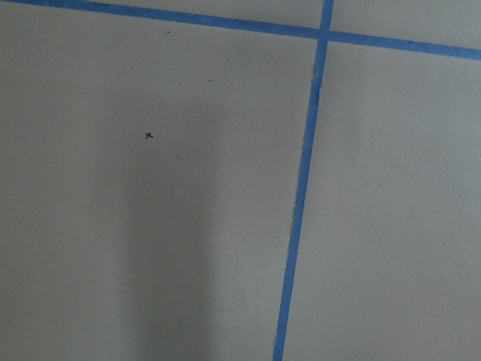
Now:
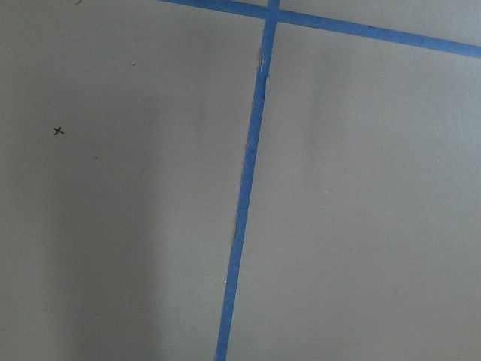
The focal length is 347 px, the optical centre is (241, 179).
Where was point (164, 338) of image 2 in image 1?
[230, 316]
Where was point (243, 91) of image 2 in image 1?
[299, 99]
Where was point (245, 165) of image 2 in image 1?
[301, 162]
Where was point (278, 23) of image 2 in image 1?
[329, 42]
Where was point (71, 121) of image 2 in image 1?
[158, 127]
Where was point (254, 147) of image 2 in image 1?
[309, 147]
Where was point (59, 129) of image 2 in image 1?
[150, 134]
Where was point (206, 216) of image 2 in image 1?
[268, 207]
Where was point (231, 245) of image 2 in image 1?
[289, 233]
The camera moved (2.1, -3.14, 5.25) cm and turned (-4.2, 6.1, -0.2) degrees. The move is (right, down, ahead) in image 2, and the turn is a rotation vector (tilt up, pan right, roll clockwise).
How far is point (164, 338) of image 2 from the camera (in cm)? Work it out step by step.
In image 1: (230, 316)
Lens distortion: small
With the camera's turn undone = (230, 316) rotated by (4.2, -6.1, 0.2) degrees = (193, 288)
Shift in y = 288 - 338 = -50 px
Pixels from centre = 288 - 179 = 109 px
Depth = (focal length · move down - pixels from centre · move ahead) / shift = (347 · (-3.14) - 109 · 5.25) / (-50) = (-1089.58 - 572.25) / (-50) = -1661.83 / (-50) = 33.2 cm
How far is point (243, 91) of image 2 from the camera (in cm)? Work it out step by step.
In image 1: (299, 99)
Lens distortion: small
With the camera's turn undone = (299, 99) rotated by (4.2, -6.1, 0.2) degrees = (263, 73)
Shift in x = 263 - 243 = 20 px
Pixels from centre = 263 - 241 = 22 px
Depth = (focal length · move right - pixels from centre · move ahead) / shift = (347 · 2.1 - 22 · 5.25) / 20 = (728.7 - 115.5) / 20 = 613.2 / 20 = 30.7 cm
